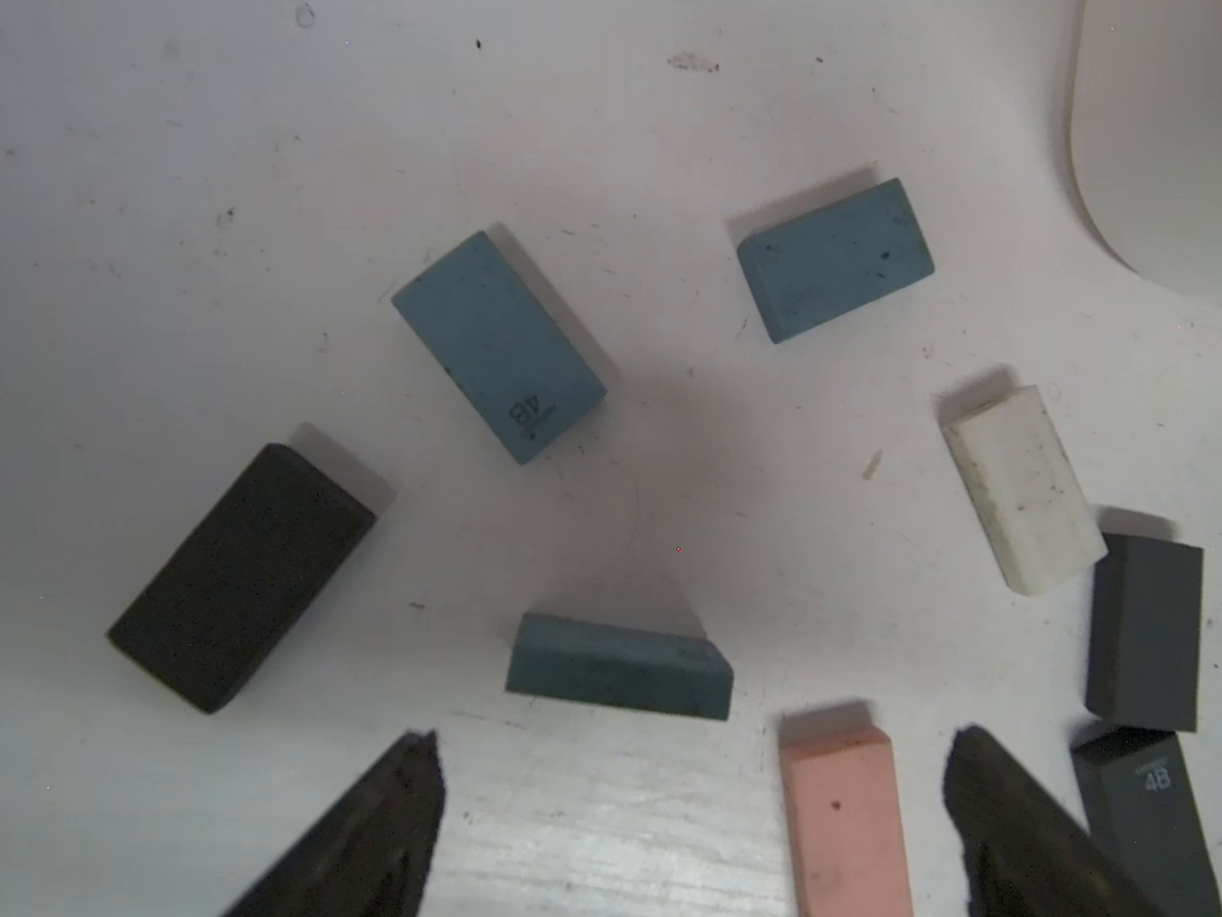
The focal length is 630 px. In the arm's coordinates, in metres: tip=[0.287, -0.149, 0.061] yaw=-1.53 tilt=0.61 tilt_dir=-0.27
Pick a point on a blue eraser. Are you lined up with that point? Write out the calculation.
Blue eraser: at (617, 665)
Going straight down, the gripper lands at: (656, 695)
Gap right in the picture ~ -0.008 m
Gap up in the picture ~ 0.006 m
Picture right, in the arm's axes = (cos(yaw), sin(yaw)) = (cos(-1.53), sin(-1.53)) = (0.041, -0.999)
Picture up, in the arm's axes = (-sin(yaw), cos(yaw)) = (0.999, 0.041)
Move = gap right * picture right + gap up * picture up = -0.008 * (0.041, -0.999) + 0.006 * (0.999, 0.041) = (0.006, 0.008) m
Target = tip + move = (0.287, -0.149) + (0.006, 0.008) = (0.293, -0.141) m
Length of the move = sqrt(0.006**2 + 0.008**2) = 0.010 m
Lined up (within 0.02 m)? 0.010 < 0.02, so yes
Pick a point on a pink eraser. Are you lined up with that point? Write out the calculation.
Pink eraser: at (848, 843)
Going straight down, the gripper lands at: (656, 695)
Gap right in the picture ~ 0.047 m
Gap up in the picture ~ -0.037 m
Picture right, in the arm's axes = (cos(yaw), sin(yaw)) = (cos(-1.53), sin(-1.53)) = (0.041, -0.999)
Picture up, in the arm's axes = (-sin(yaw), cos(yaw)) = (0.999, 0.041)
Move = gap right * picture right + gap up * picture up = 0.047 * (0.041, -0.999) + (-0.037) * (0.999, 0.041) = (-0.035, -0.048) m
Target = tip + move = (0.287, -0.149) + (-0.035, -0.048) = (0.252, -0.197) m
Length of the move = sqrt((-0.035)**2 + (-0.048)**2) = 0.059 m
Lined up (within 0.02 m)? 0.059 >= 0.02, so no
